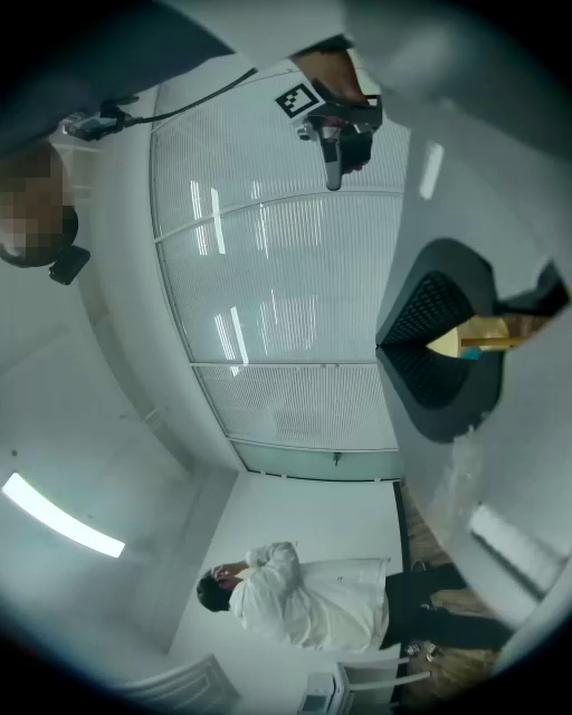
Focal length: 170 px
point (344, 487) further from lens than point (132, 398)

yes

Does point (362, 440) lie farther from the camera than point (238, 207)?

yes

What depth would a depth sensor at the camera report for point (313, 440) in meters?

It's roughly 1.68 m from the lens.

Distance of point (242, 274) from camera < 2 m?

yes

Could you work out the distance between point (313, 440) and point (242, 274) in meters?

That's roughly 1.69 m.

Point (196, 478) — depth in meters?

Close to 2.28 m.

